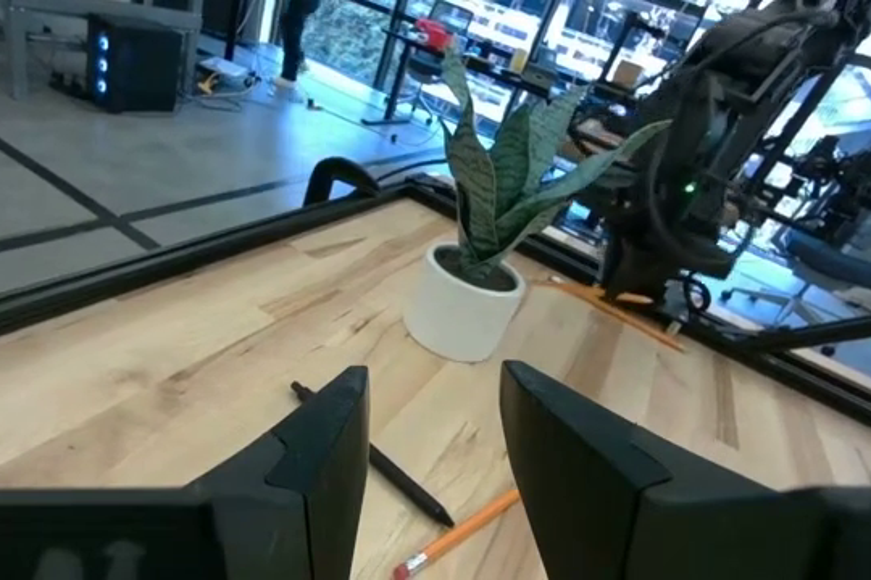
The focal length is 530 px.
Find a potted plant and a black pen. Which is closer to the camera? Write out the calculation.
Potted plant: at (460, 313), depth ~ 45.3 cm
Black pen: at (399, 477), depth ~ 33.5 cm
Depths: 33.5 < 45.3
Closer: black pen
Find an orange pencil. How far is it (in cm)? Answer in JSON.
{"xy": [463, 530], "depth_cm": 31.8}
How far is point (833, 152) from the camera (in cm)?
188.6
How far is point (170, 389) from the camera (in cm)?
35.0
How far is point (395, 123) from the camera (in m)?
5.185
